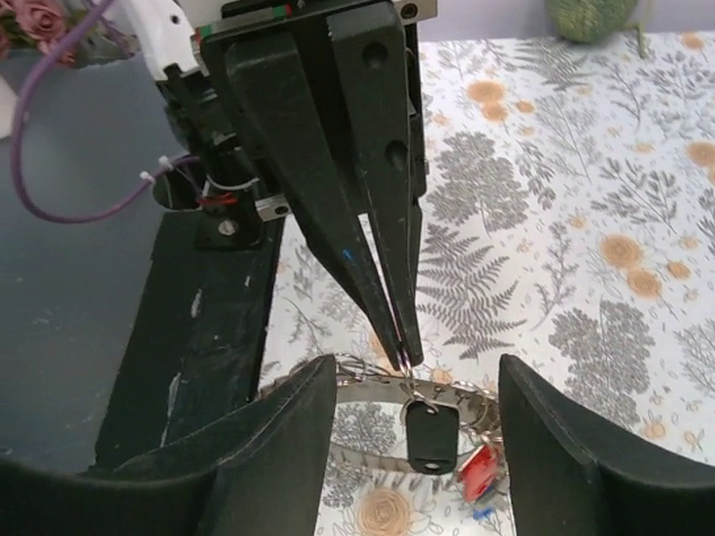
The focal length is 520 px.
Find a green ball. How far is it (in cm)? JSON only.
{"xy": [588, 11], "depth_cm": 62.2}
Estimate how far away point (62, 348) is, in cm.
46.4
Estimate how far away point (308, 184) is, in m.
0.173
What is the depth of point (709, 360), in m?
0.435
